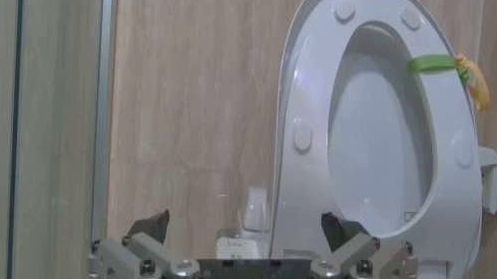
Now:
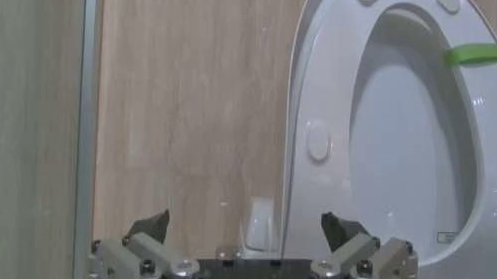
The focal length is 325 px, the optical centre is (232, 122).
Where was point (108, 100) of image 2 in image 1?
[120, 101]
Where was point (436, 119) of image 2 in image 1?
[403, 117]
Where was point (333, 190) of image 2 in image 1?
[314, 175]
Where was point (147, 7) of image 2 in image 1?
[155, 19]
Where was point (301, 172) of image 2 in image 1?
[288, 161]
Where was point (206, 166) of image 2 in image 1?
[207, 160]
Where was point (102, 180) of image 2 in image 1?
[115, 173]
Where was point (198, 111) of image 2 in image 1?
[200, 111]
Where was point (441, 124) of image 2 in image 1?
[407, 121]
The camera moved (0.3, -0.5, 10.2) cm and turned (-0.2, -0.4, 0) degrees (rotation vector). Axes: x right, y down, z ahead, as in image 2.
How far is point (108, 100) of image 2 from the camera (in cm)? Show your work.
Same point in image 1: (120, 101)
Lens distortion: small, but non-square pixels can throw off triangulation
Depth ≈ 78.9 cm
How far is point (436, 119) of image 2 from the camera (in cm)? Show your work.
Same point in image 1: (403, 117)
Lens distortion: small
Without the rotation = (403, 117) rotated by (0.2, 0.4, 0) degrees = (406, 116)
Shift in x = 406 - 436 = -30 px
Pixels from centre = 406 - 232 = 174 px
Depth = (focal length × move right - pixels from centre × move ahead) / shift = (325 × 0.3 - 174 × 10.2) / (-30) = (97.5 - 1774.8) / (-30) = -1677.3 / (-30) = 55.9 cm
